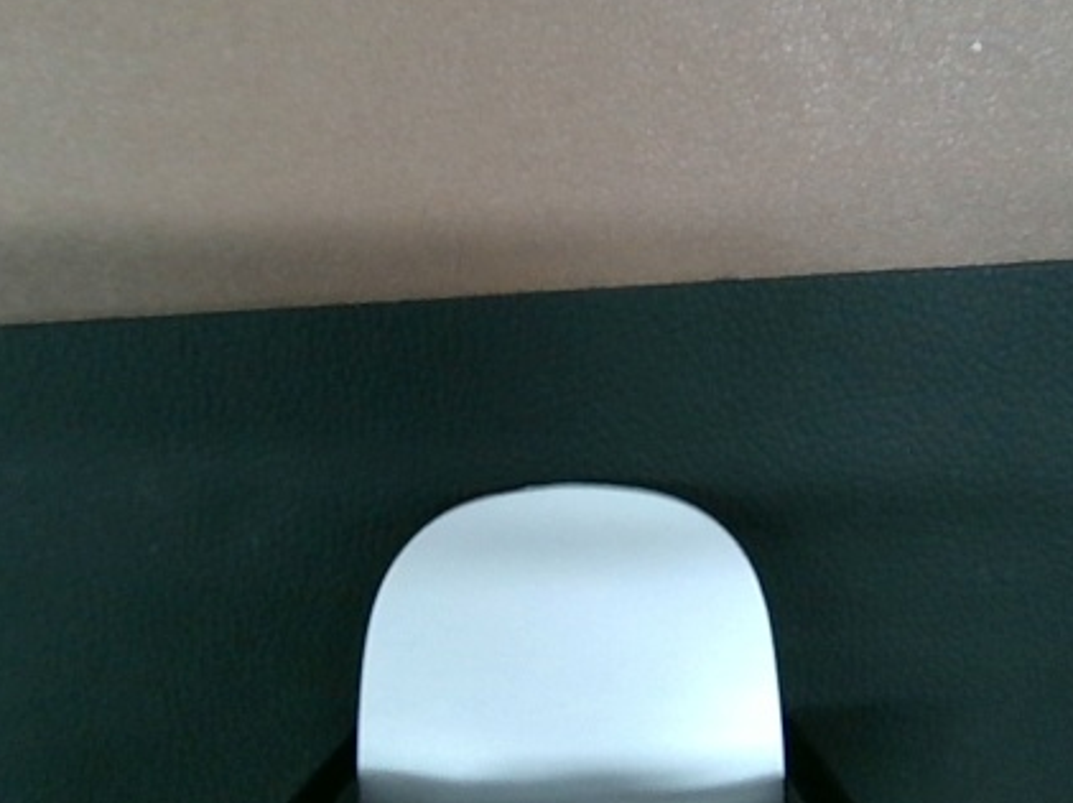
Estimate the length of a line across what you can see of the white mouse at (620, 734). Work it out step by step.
Real span ~ 5.9 cm
Endpoints: (358, 734), (783, 734)
Span in the image = 783 - 358 = 425 px
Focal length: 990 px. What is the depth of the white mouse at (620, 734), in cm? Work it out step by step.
Distance = focal length * real span / span in the image = 990 * 5.9 / 425 = 13.7 cm
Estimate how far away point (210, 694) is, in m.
0.151
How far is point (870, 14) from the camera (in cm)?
13.3
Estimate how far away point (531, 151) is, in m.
0.135
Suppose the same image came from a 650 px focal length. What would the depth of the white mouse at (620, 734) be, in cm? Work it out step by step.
Distance = focal length * real span / span in the image = 650 * 5.9 / 425 = 9.0 cm
